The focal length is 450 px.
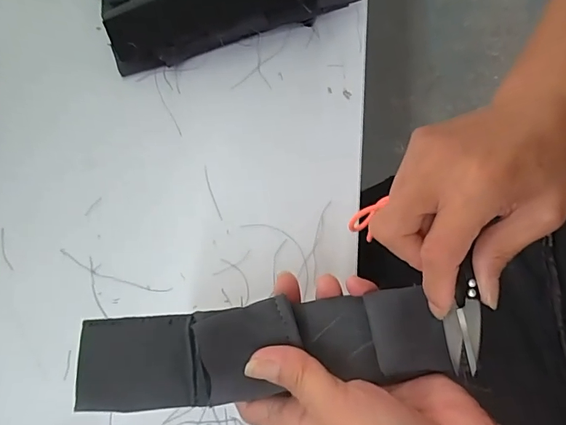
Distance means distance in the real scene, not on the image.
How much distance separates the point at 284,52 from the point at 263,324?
287 mm

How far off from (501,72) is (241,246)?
1335 millimetres

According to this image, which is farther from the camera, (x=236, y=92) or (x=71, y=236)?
(x=236, y=92)

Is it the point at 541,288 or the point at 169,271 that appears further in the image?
the point at 169,271

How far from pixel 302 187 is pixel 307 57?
13.9 cm

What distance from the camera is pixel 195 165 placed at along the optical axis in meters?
0.382

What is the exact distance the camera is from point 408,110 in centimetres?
133.6

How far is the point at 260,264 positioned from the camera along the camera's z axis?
0.346 metres

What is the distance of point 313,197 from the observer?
0.368 m

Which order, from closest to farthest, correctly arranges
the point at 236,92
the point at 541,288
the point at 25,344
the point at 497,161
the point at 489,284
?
the point at 497,161, the point at 489,284, the point at 541,288, the point at 25,344, the point at 236,92

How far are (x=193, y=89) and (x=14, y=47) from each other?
18.1 cm

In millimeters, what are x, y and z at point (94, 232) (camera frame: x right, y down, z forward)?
(-146, 15, 358)

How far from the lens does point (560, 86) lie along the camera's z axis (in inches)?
8.74

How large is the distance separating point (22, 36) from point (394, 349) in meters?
0.441

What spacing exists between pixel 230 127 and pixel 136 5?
0.137 metres

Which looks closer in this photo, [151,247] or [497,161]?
[497,161]

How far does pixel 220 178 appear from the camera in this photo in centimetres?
37.2

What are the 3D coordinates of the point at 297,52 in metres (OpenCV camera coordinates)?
(0.014, -0.156, 0.424)

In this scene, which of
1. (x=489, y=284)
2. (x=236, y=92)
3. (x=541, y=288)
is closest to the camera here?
(x=489, y=284)

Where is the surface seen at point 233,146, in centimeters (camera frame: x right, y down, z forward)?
(-4.2, -5.8, 38.8)

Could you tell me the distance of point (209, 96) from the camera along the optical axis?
40.8cm

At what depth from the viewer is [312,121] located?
399mm

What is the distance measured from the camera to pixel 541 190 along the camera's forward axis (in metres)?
0.195
